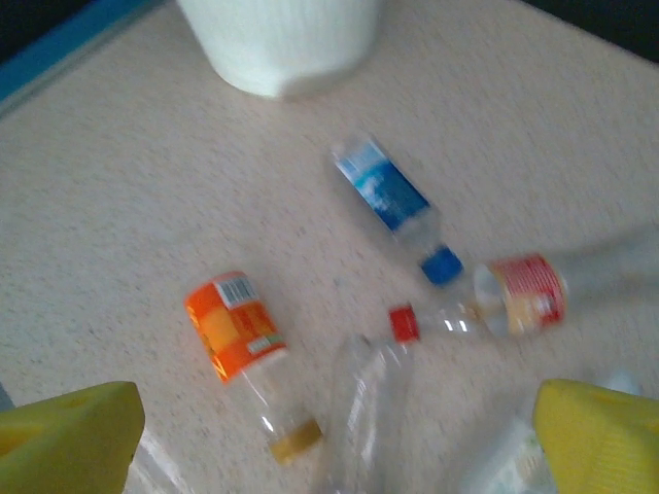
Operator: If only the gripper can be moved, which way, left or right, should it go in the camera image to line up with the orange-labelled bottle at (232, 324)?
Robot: left
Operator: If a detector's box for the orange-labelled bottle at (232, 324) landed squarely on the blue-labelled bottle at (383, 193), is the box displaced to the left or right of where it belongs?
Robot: right
